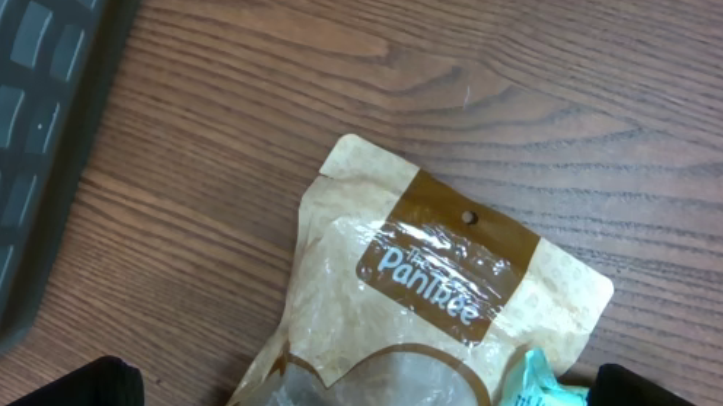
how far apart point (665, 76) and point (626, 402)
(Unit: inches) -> Somewhere around 8.1in.
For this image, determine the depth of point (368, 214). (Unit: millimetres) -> Around 223mm.
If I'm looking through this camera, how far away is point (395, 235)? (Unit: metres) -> Around 0.223m.
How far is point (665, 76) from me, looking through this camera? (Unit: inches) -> 9.1in from the camera.
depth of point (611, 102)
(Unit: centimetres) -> Depth: 23.4cm.
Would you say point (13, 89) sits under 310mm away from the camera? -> Yes
